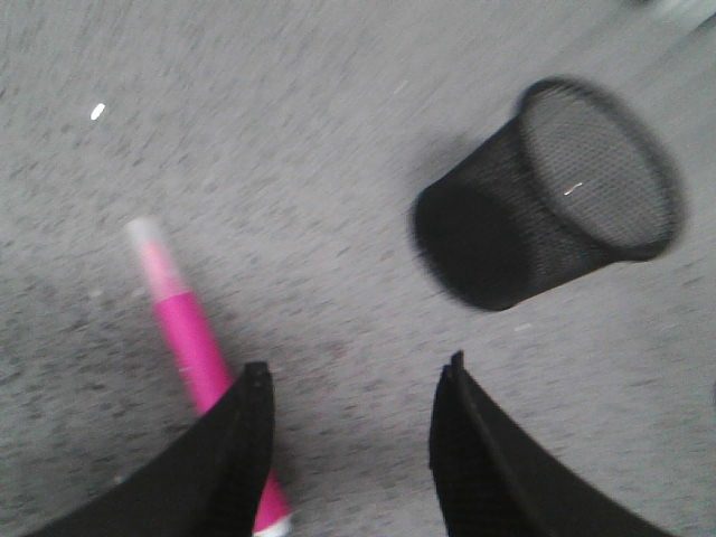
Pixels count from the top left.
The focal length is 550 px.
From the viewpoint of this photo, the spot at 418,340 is 0.278 meters away.
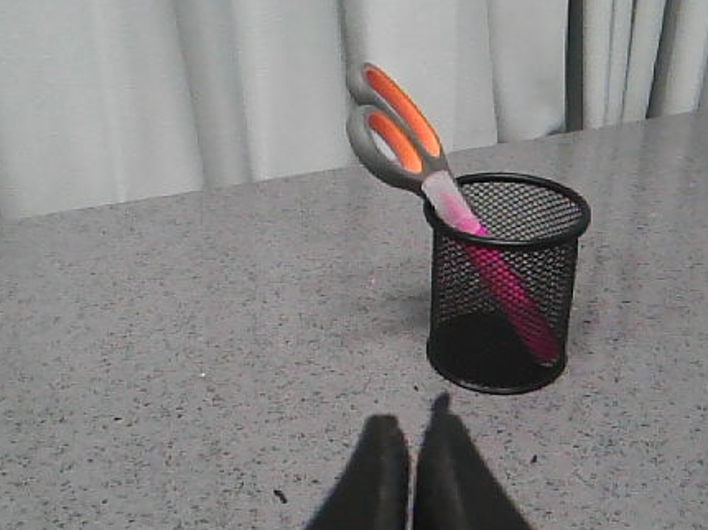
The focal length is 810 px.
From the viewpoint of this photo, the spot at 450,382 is 0.453 meters away.
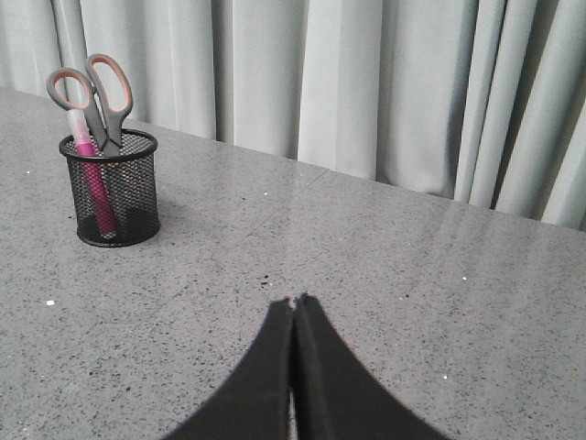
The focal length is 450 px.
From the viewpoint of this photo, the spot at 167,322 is 0.363 meters away.
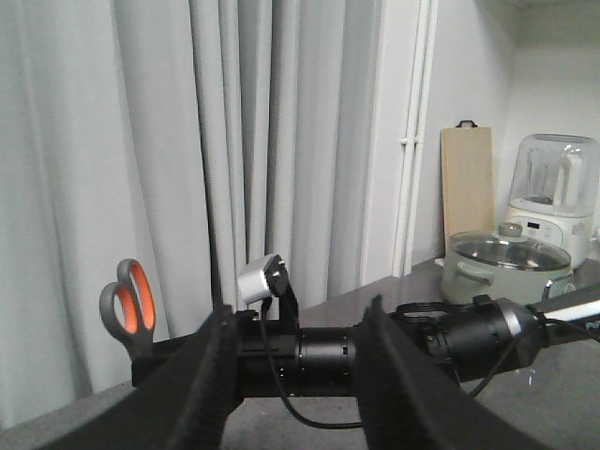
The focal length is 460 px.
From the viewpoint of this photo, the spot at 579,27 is 1.269 meters away.
